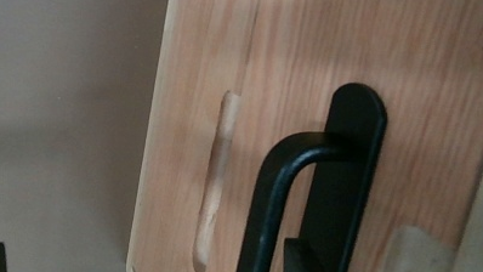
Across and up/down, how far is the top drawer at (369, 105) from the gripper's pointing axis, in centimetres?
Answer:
Right: 8.1 centimetres and up: 4.0 centimetres.
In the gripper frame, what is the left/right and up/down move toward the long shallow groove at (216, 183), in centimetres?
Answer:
Right: 3.7 centimetres and down: 3.5 centimetres.
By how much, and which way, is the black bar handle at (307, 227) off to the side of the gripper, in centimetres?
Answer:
Right: 6.6 centimetres.
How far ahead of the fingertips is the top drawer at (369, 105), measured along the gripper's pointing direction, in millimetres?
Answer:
10 millimetres.
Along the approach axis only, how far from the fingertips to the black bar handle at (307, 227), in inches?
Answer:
1.1 inches.
